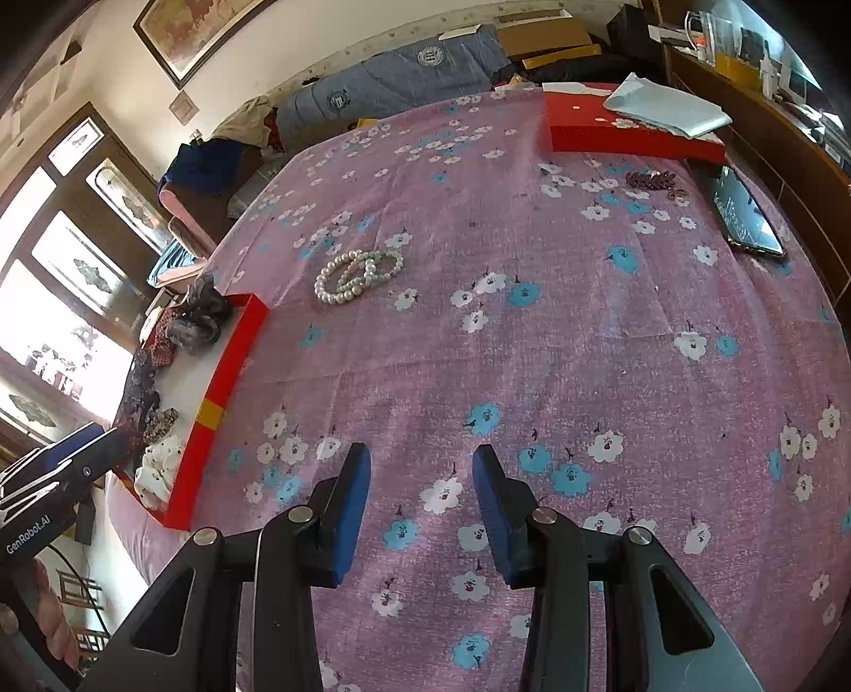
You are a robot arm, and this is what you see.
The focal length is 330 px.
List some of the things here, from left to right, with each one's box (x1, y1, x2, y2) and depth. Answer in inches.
- red box: [147, 294, 269, 530]; 8.9 in
- pearl bracelet: [314, 250, 404, 304]; 12.0 in
- red box: [544, 83, 725, 164]; 10.5 in

